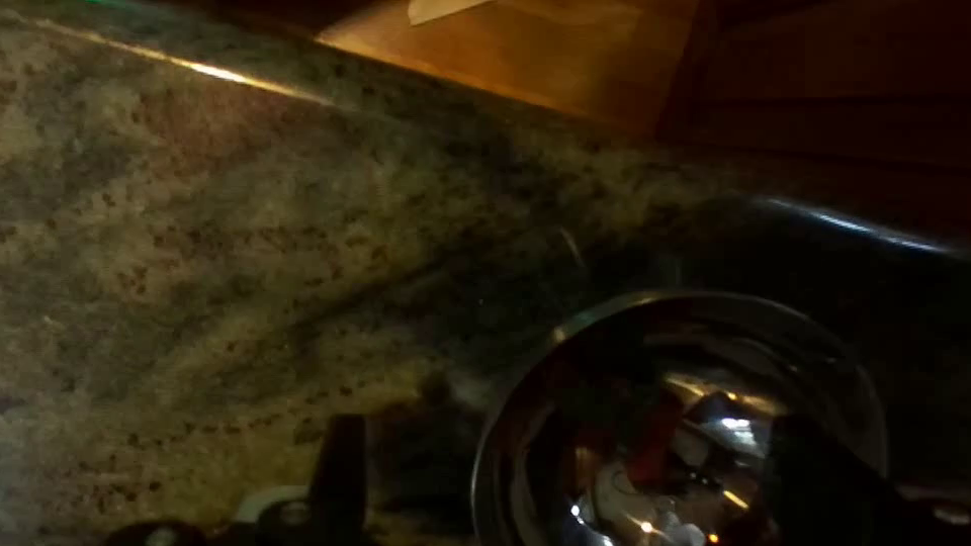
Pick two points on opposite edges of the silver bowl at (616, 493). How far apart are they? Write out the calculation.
True size ≈ 12.2 cm
Edge pixels: (478, 455), (885, 435)
Size in pixels = √((885 − 478)² + (455 − 435)²) = 407 px
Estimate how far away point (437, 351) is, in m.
0.267
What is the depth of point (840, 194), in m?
0.262
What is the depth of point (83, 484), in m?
0.278
